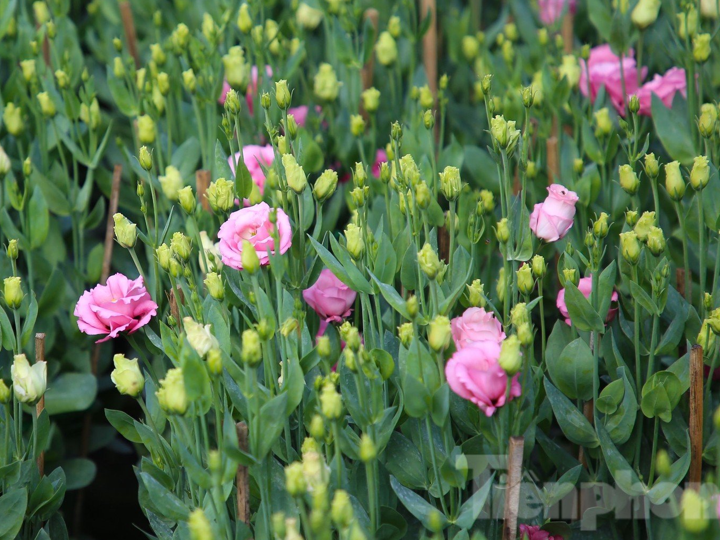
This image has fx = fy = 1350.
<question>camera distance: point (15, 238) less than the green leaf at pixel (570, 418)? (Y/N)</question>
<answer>N</answer>
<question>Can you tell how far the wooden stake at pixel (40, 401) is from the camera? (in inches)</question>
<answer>roughly 51.4 in</answer>
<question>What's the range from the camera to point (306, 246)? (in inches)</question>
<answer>roughly 50.8 in</answer>
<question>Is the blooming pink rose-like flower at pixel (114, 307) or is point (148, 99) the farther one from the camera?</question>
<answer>point (148, 99)</answer>
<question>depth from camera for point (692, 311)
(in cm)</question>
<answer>roughly 126.3 cm</answer>
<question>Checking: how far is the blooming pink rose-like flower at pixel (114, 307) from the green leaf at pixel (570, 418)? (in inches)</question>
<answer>roughly 16.7 in</answer>
